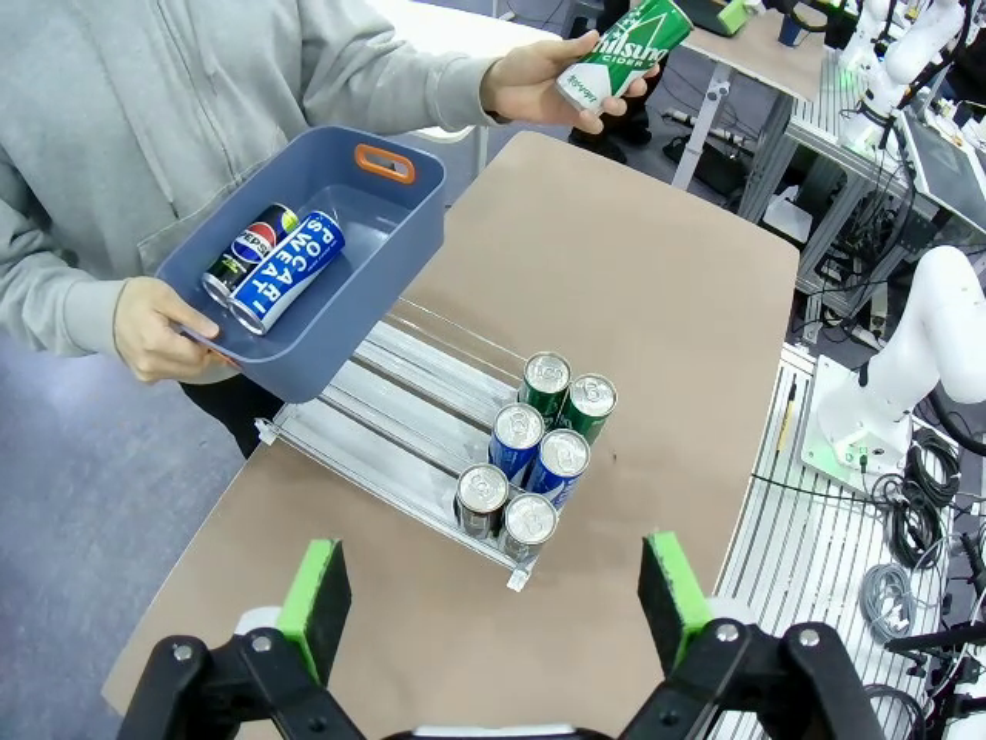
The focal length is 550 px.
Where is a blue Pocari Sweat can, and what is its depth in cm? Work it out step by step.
Position in the image: (518, 427)
Edge pixels: (493, 433), (536, 450)
Size in the image = √((536 − 493)² + (450 − 433)²) = 46 px
Physical size ≈ 4.6 cm
Depth = focal length × physical size / size in the image = 550 × 4.6 / 46 = 55.0 cm
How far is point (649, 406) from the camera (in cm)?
74.7
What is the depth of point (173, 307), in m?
0.43
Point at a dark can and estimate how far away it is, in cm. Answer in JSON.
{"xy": [258, 239], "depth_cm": 52.6}
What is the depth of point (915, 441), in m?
0.87
